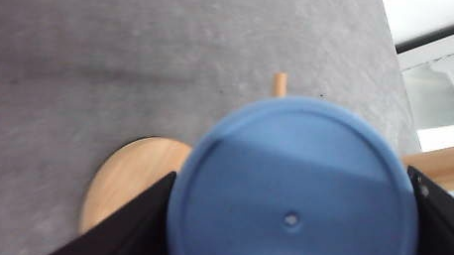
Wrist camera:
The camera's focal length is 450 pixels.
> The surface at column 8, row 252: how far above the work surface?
around 0 mm
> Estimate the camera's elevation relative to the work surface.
around 365 mm
